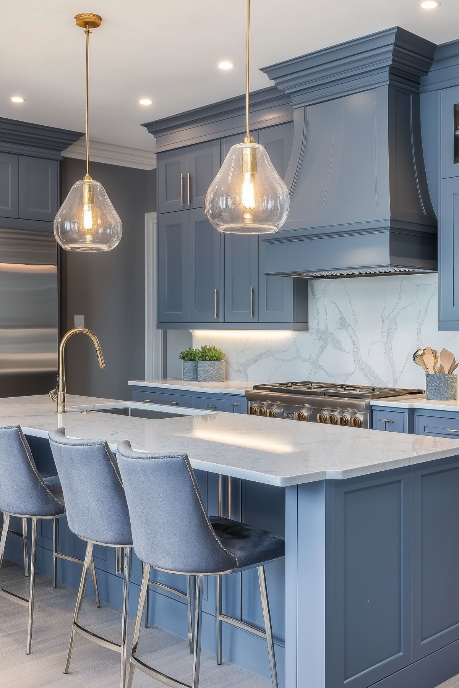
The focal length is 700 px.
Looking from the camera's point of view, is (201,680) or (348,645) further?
(201,680)

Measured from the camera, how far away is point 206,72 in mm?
4180

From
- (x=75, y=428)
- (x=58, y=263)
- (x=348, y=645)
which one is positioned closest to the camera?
(x=348, y=645)

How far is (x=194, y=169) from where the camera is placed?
5.21m

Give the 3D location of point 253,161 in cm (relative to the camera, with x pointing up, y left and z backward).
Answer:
(63, -8, -240)

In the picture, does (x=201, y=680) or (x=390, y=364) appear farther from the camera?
(x=390, y=364)

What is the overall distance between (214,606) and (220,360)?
2.75m

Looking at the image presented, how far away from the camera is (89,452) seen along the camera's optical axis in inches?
88.3

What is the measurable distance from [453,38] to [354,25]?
0.57m

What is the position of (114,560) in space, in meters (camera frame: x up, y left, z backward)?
(-0.96, 0.51, -3.11)

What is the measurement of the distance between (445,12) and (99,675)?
326 cm

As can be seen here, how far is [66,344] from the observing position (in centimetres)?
583

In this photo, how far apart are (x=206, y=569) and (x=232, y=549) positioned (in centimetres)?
12

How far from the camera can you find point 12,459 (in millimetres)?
2688

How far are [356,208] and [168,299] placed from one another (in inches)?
79.7

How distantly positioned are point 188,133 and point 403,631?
3.93 m

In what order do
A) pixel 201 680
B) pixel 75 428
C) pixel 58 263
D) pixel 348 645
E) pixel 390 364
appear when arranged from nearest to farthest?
pixel 348 645 → pixel 201 680 → pixel 75 428 → pixel 390 364 → pixel 58 263

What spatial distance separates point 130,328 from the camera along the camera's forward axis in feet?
20.4

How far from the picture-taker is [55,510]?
2.73 metres

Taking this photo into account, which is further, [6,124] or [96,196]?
[6,124]

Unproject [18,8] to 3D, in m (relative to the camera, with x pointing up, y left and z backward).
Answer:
(1.60, 1.01, -3.34)

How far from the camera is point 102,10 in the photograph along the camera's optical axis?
3.36m

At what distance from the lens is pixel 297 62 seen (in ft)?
13.3
